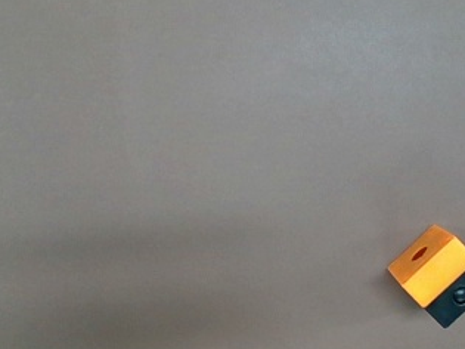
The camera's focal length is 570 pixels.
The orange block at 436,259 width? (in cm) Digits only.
6.9
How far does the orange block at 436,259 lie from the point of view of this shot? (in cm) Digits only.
55.4
